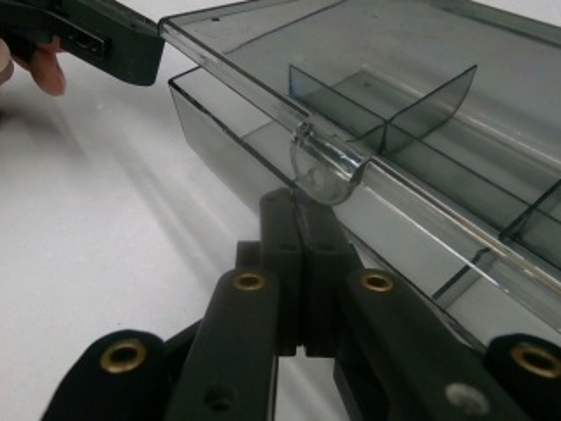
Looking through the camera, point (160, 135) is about 19.8 centimetres away.
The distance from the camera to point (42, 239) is 15.8 centimetres.
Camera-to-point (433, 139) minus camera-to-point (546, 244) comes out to 5.8 centimetres.
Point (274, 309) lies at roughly 6.4 centimetres from the camera.
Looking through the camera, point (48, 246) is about 15.5 centimetres away.
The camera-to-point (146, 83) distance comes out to 15.8 centimetres.
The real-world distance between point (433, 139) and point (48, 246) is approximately 17.9 centimetres.
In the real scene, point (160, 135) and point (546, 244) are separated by 17.2 centimetres, point to point.
